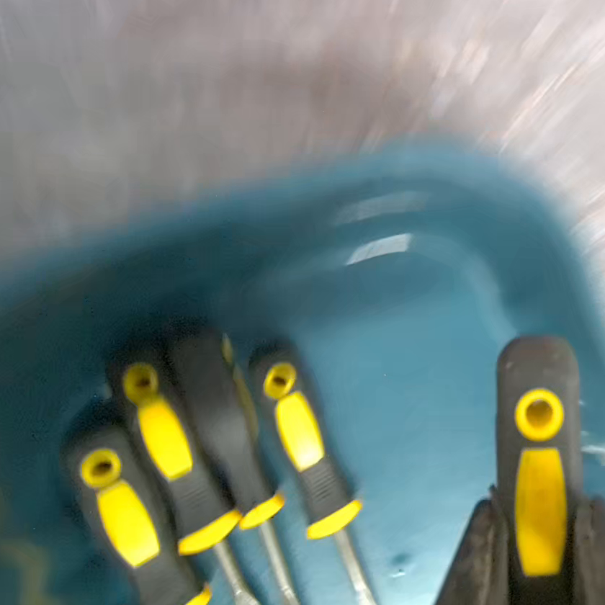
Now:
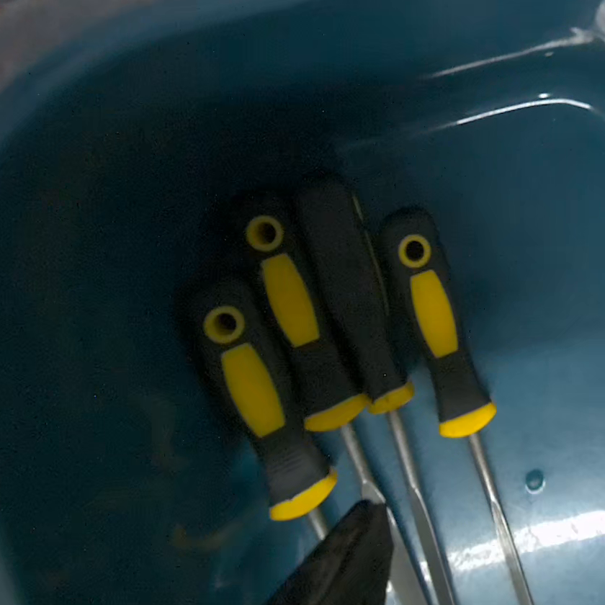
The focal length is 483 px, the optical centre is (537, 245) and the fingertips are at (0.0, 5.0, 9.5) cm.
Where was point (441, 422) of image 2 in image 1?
[309, 525]
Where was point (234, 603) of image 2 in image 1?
out of view
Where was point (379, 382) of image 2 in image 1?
[249, 498]
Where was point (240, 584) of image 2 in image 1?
out of view
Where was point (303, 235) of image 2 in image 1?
[176, 379]
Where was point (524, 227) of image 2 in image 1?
[380, 345]
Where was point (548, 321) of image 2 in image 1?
[405, 422]
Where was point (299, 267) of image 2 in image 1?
[173, 406]
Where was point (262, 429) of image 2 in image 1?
[137, 559]
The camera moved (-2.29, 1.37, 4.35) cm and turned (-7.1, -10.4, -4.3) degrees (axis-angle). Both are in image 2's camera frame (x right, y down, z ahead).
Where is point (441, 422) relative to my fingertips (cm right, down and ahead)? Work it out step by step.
In image 1: (309, 525)
Lens distortion: small
With the camera's turn undone = (309, 525) rotated by (7.1, 10.4, 4.3) degrees = (403, 423)
Parallax in x = 403 - 441 = -38 px
Pixels from centre = 403 - 537 = -134 px
Depth = (focal length * move right - pixels from centre * move ahead) / parallax = (483 * (-2.29) - (-134) * 4.35) / (-38) = (-1106.07 - (-582.9)) / (-38) = -523.17 / (-38) = 13.8 cm
Right of the camera: about -2.8 cm
Down from the camera: about 4.8 cm
Offset = (right, down, depth) - fingertips = (-2.8, 4.8, 13.8) - (0.0, 5.0, 9.5) = (-2.8, -0.2, 4.3) cm
Would the fingertips close on that exact spot? no
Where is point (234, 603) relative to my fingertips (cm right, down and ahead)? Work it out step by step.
In image 1: out of view, so can't triangulate
Depth: about 10.0 cm
Right of the camera: about -6.3 cm
Down from the camera: about 6.9 cm
Offset = (right, down, depth) - fingertips = (-6.3, 6.9, 10.0) - (0.0, 5.0, 9.5) = (-6.3, 1.9, 0.5) cm
Would the fingertips close on that exact spot? no
